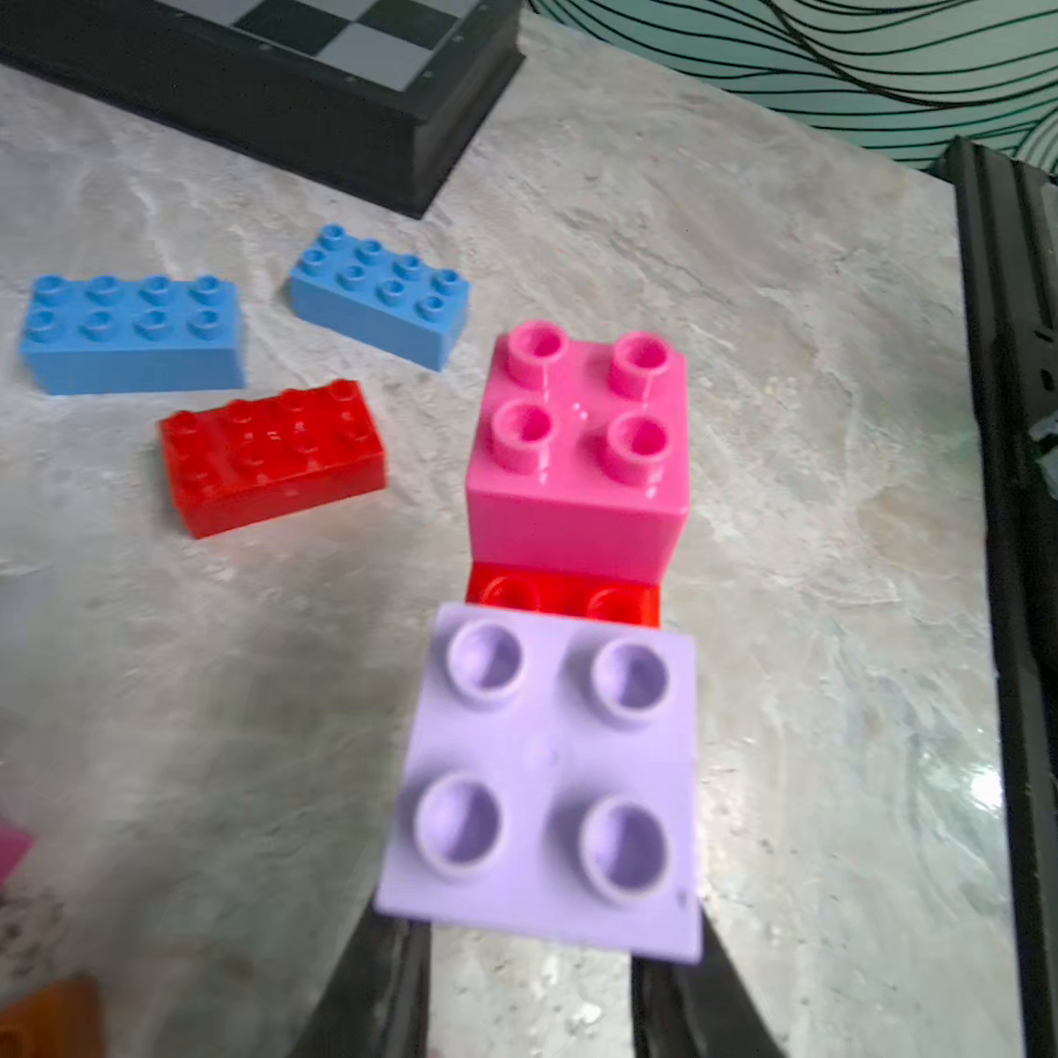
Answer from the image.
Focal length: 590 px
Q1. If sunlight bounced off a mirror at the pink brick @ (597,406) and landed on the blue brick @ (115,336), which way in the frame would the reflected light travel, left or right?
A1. Left

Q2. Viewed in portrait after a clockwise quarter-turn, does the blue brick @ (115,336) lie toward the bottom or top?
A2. Top

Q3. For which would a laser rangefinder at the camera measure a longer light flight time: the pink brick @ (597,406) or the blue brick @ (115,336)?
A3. The blue brick

